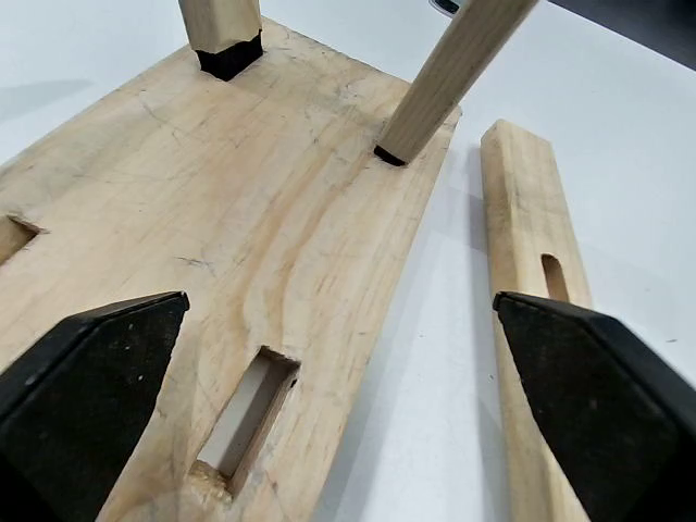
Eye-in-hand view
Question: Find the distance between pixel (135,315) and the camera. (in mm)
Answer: 80 millimeters.

